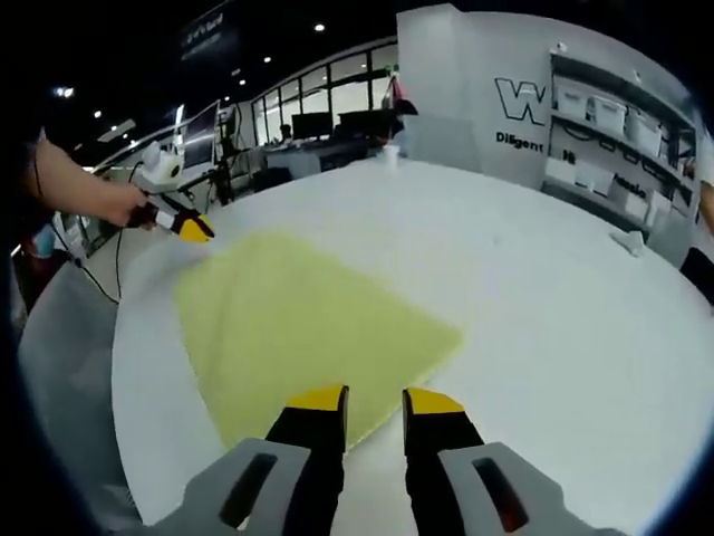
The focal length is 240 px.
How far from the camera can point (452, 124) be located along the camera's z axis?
3.431ft

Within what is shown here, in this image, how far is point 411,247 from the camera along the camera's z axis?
13.60 inches

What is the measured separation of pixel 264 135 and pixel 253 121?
66.8 centimetres

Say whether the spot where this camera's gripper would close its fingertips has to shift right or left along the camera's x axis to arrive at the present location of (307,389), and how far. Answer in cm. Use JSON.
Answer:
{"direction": "left", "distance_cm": 6.1}

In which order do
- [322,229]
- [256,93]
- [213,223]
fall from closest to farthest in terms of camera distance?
[322,229], [213,223], [256,93]

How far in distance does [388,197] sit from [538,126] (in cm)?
225.1

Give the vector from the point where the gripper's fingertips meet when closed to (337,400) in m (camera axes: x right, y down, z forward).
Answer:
(-0.024, -0.005, -0.039)

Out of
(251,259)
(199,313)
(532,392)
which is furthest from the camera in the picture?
(251,259)

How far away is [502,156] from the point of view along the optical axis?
75.77 inches

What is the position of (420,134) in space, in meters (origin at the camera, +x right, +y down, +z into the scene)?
(0.260, -0.742, 1.030)

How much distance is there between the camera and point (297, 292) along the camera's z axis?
26.6 centimetres

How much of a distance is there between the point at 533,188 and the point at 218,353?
264.7 cm

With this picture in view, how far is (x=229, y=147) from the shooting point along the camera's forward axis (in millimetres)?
2365

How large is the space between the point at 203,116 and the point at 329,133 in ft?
8.341

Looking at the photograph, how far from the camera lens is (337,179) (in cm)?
73.1

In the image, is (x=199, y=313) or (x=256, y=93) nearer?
(x=199, y=313)

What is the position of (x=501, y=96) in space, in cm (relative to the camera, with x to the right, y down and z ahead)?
(133.4, -184.6, 156.3)

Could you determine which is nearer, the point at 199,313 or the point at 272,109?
the point at 199,313

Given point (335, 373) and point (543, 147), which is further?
point (543, 147)

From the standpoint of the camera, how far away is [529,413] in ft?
0.445

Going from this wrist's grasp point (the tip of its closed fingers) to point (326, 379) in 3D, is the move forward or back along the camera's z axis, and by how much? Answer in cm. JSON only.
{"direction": "forward", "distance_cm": 5.1}

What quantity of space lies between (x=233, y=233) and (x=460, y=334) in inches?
17.97

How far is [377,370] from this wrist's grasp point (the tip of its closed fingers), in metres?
0.056

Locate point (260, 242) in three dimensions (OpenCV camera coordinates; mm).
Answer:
(-190, -64, 379)

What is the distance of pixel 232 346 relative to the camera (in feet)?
0.676

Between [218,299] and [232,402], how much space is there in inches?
6.19

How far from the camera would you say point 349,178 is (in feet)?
2.410
